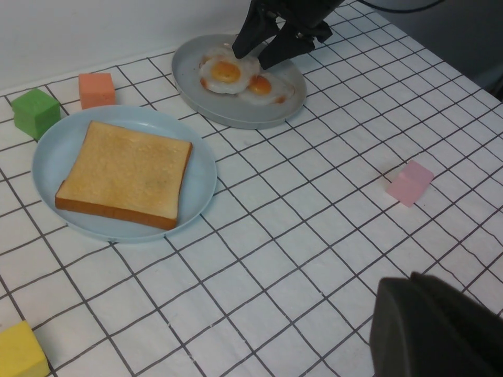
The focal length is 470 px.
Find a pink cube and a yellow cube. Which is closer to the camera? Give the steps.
Pink cube: at (406, 189), depth ≈ 55.9 cm
Yellow cube: at (15, 357), depth ≈ 34.2 cm
Comparison: 34.2 < 55.9
Closer to the camera: yellow cube
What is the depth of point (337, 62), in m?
0.747
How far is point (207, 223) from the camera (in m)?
0.495
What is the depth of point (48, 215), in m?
0.463
